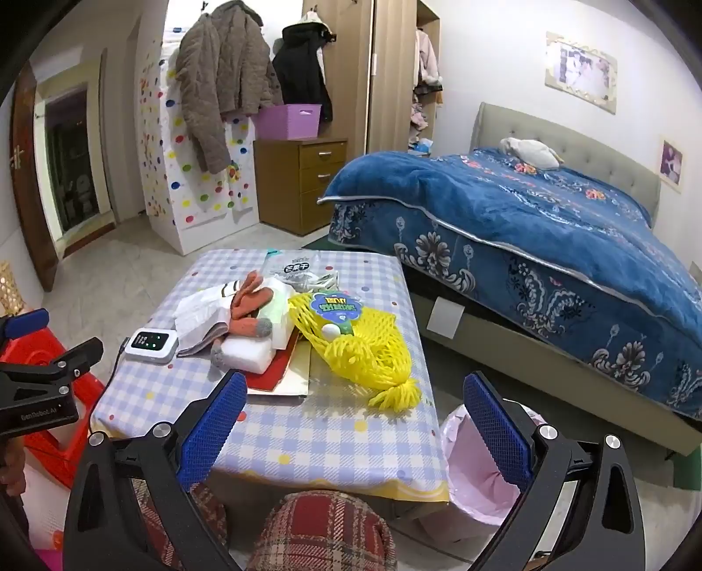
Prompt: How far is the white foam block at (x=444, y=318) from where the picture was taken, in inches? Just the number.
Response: 27.2

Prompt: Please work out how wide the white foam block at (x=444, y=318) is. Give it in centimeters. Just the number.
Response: 8.0

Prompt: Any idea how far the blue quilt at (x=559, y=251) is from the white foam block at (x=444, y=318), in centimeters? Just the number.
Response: 35.0

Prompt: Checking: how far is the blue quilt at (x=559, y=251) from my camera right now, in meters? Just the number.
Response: 0.434

